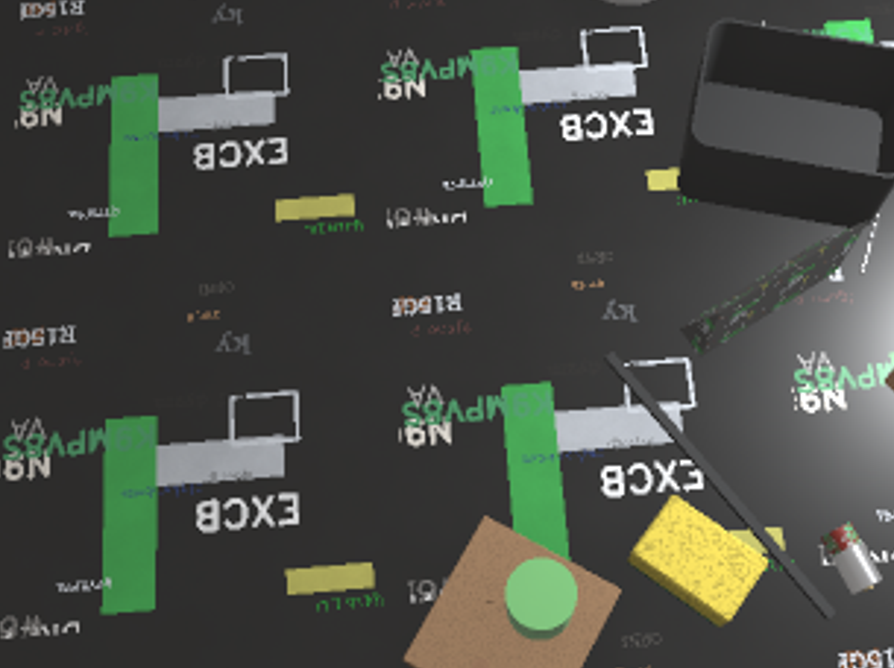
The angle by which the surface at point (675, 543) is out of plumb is 90 deg.
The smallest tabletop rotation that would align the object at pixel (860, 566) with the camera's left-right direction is 66 deg.
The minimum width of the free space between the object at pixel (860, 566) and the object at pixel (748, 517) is 2 centimetres.
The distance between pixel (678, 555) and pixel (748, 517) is 8 centimetres.
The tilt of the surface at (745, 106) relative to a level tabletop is 0 deg.
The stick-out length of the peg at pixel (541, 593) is 7 centimetres.
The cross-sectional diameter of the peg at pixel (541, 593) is 5 centimetres.
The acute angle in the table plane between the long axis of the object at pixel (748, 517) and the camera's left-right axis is 53 deg.
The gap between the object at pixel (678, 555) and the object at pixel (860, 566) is 5 centimetres.
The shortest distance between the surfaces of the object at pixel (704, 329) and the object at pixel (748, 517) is 6 centimetres.
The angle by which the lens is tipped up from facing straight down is 22 deg.
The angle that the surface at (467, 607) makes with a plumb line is 90 deg.
